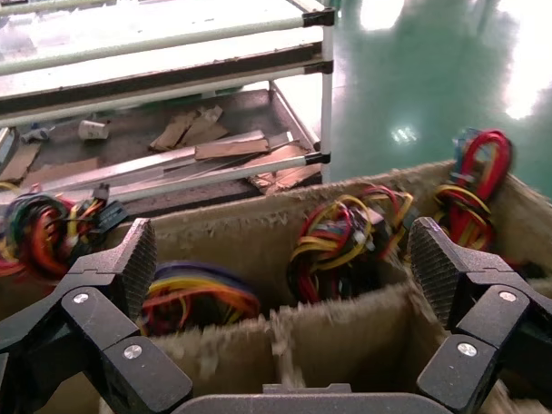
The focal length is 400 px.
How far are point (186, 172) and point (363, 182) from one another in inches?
40.41

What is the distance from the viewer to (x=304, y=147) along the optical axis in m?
1.31

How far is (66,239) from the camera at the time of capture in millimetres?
246

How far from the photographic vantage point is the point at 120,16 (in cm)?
119.1

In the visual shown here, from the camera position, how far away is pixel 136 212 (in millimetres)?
1133

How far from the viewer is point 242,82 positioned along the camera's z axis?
94.3 centimetres

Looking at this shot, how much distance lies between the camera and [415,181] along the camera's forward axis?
1.046 feet

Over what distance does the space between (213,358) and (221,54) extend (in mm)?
855

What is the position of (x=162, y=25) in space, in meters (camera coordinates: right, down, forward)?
(-0.322, -0.510, 1.095)

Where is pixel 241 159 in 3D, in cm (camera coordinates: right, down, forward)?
(-11.8, -15.7, 130.5)

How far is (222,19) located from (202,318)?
3.336 feet

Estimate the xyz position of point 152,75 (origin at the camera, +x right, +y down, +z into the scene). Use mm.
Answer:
(-281, -299, 887)

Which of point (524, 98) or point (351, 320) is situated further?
point (524, 98)

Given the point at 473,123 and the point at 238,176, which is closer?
the point at 238,176

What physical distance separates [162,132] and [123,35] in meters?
0.42

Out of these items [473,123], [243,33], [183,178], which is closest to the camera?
[243,33]

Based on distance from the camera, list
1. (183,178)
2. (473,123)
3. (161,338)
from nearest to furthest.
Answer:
(161,338) < (183,178) < (473,123)

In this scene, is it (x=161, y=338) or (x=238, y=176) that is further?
(x=238, y=176)

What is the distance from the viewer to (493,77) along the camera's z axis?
2.51 meters

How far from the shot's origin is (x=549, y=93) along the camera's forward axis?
2.33 metres

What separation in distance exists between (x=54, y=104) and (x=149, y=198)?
0.40 m

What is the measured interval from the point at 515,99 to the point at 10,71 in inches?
96.67

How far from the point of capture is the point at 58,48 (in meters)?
1.09
